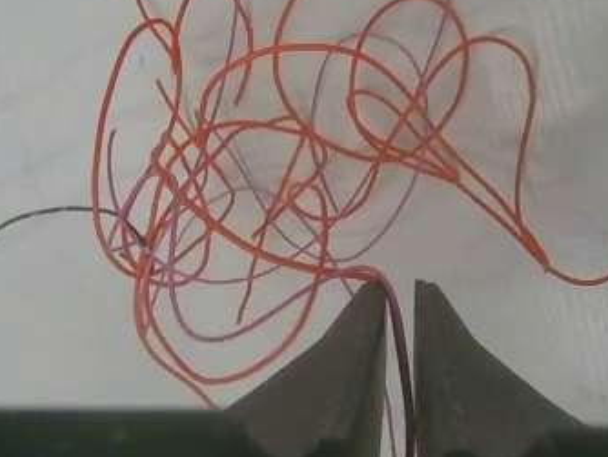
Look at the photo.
Q: From the camera's point of view, is the spot at pixel (53,228) or the spot at pixel (304,31) farther away?
[A] the spot at pixel (304,31)
[B] the spot at pixel (53,228)
A: B
Q: What's the distance to the spot at pixel (525,162) from the camera position?
[A] 50 centimetres
[B] 26 centimetres
A: B
Q: What is the depth value of the spot at pixel (79,95)?
[A] 35 centimetres
[B] 146 centimetres
[C] 72 centimetres
[D] 17 centimetres
A: A
